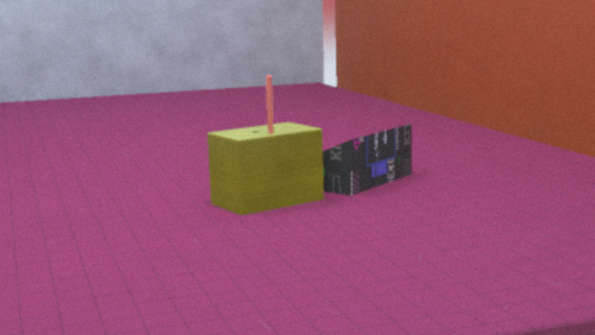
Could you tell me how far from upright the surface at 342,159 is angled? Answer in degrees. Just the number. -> 0
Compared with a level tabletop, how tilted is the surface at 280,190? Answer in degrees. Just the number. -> 90
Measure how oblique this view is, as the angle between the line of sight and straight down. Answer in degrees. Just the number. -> 78
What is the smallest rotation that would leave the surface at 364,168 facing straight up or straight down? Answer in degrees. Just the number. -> 90
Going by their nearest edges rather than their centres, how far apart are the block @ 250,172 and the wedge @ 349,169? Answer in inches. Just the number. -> 0.4
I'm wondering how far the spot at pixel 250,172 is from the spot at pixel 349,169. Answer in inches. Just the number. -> 4.9
